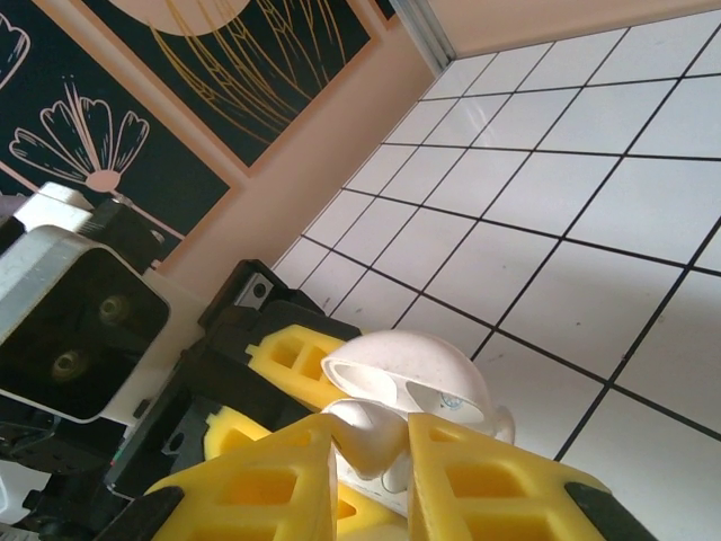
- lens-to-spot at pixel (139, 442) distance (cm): 14.4
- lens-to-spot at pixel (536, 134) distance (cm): 49.4
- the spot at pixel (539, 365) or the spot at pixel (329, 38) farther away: spot at pixel (329, 38)
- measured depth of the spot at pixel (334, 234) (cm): 63.8
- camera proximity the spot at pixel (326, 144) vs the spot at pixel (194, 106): spot at pixel (194, 106)
